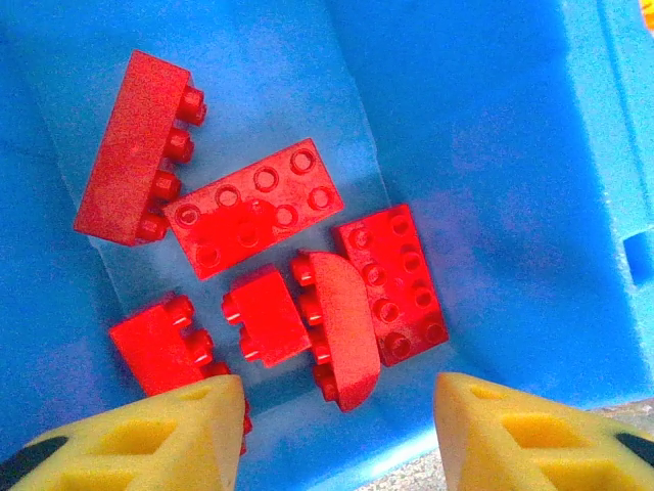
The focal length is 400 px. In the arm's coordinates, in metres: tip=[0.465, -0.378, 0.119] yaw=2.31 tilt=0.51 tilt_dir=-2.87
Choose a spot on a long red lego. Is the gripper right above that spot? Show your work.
Long red lego: pixel (380, 242)
Where the gripper would land: (299, 341)
Offset right in the picture ≈ 0.034 m
Offset up in the picture ≈ 0.036 m
Picture right, in the arm's axes = (cos(yaw), sin(yaw)) = (cos(2.31), sin(2.31)) = (-0.674, 0.739)
Picture up, in the arm's axes = (-sin(yaw), cos(yaw)) = (-0.739, -0.674)
Move = offset right · picture right + offset up · picture up = 0.034 · (-0.674, 0.739) + 0.036 · (-0.739, -0.674) = (-0.050, 0.001) m
Goal = tip + move = (0.465, -0.378) + (-0.050, 0.001) = (0.415, -0.377) m
Distance to move = √((-0.050)² + 0.001²) = 0.050 m
Lined up (within 0.02 m)? 0.050 ≥ 0.02, so no
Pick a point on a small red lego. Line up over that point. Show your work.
Small red lego: pixel (133, 179)
Where the gripper would land: (299, 341)
Offset right in the picture ≈ -0.057 m
Offset up in the picture ≈ 0.058 m
Picture right, in the arm's axes = (cos(yaw), sin(yaw)) = (cos(2.31), sin(2.31)) = (-0.674, 0.739)
Picture up, in the arm's axes = (-sin(yaw), cos(yaw)) = (-0.739, -0.674)
Move = offset right · picture right + offset up · picture up = -0.057 · (-0.674, 0.739) + 0.058 · (-0.739, -0.674) = (-0.004, -0.081) m
Goal = tip + move = (0.465, -0.378) + (-0.004, -0.081) = (0.461, -0.459) m
Distance to move = √((-0.004)² + (-0.081)²) = 0.081 m
Lined up to begin with (within 0.02 m)? 0.081 ≥ 0.02, so no
